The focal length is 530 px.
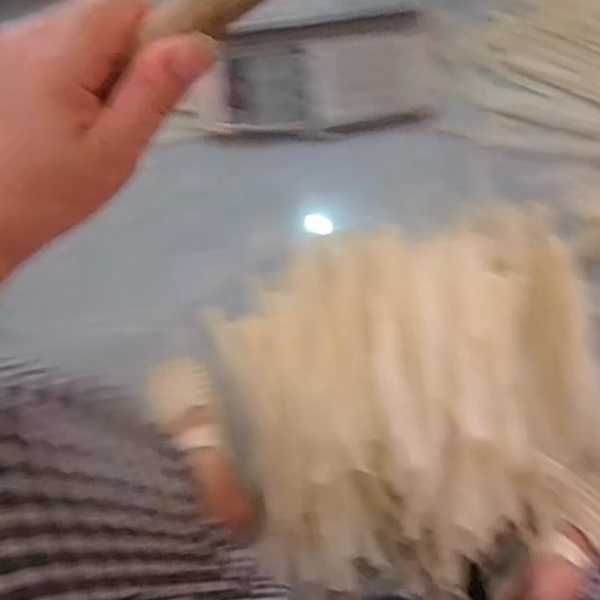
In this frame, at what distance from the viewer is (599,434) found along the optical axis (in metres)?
0.617

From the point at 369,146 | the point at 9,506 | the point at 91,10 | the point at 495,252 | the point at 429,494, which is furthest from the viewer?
the point at 369,146

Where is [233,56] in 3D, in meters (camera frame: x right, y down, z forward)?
(-0.090, -0.339, 0.764)

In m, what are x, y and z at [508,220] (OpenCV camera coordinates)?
(0.280, -0.105, 0.698)

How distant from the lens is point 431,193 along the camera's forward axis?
753 mm

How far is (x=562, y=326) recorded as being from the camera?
0.629 metres

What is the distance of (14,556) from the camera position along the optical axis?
240 mm

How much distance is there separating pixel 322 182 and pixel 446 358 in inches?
13.43

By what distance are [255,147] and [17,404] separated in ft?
1.939

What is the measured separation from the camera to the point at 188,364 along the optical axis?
2.313ft

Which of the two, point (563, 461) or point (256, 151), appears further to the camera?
point (256, 151)

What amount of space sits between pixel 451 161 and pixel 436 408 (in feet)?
1.194

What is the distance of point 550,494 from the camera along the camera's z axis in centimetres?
58.8

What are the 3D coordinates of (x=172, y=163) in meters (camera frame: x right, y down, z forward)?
(-0.177, -0.191, 0.765)

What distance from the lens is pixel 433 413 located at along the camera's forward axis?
55.6cm

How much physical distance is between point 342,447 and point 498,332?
8.72 inches

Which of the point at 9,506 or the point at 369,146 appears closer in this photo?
the point at 9,506

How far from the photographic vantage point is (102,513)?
0.268 meters

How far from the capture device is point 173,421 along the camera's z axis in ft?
2.132

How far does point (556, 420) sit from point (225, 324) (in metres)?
0.422

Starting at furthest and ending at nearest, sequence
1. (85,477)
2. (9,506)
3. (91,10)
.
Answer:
(85,477) → (9,506) → (91,10)

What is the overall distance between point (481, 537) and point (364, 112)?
57.2cm

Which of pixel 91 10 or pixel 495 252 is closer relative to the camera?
pixel 91 10
